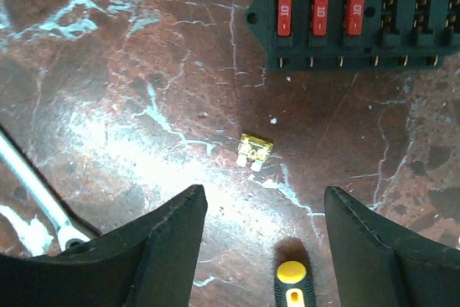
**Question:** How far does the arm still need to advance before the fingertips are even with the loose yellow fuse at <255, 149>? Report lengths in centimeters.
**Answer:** 4.1 centimeters

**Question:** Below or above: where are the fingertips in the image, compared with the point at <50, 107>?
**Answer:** below

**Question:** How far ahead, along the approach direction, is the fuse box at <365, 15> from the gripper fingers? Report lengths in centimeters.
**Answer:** 5.9 centimeters

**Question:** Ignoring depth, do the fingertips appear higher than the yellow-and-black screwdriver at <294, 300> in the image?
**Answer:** yes

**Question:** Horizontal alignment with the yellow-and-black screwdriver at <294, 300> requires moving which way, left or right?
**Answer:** right

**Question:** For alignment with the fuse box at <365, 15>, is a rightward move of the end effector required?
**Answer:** yes

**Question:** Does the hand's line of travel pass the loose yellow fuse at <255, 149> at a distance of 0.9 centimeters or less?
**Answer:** no

